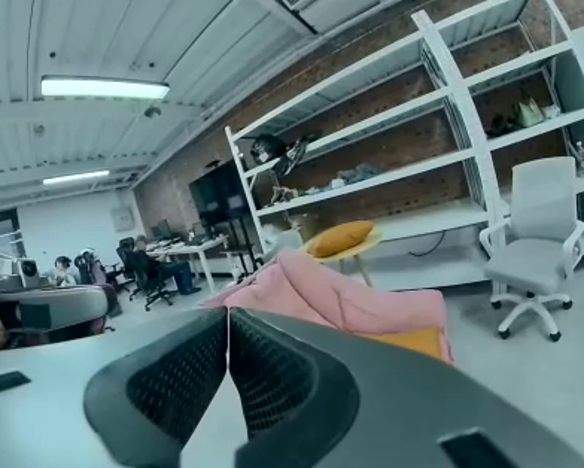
**Tell me how far into the scene the cushion @ 410,340 sits, measured from the camera. Measure in feet.**
2.6

**Could you estimate how far the spot at pixel 131,219 is from the camera, in feet?**
15.8

**How far is the spot at pixel 318,152 from where the picture was taken, in feet?**
7.7

**I'd like the distance from the camera to the spot at pixel 209,178. Measure in feet.**
9.2

**What is the depth value of the spot at pixel 391,234, in feet?**
5.7

**Depth to the spot at pixel 402,277, please. Measure in feet.**
6.4

**From where this photo was taken, how far away is the spot at pixel 176,213, in feet?**
13.9

**How far apart, point to point, are the cushion @ 410,340 and the spot at pixel 318,152, in feet?**
6.6

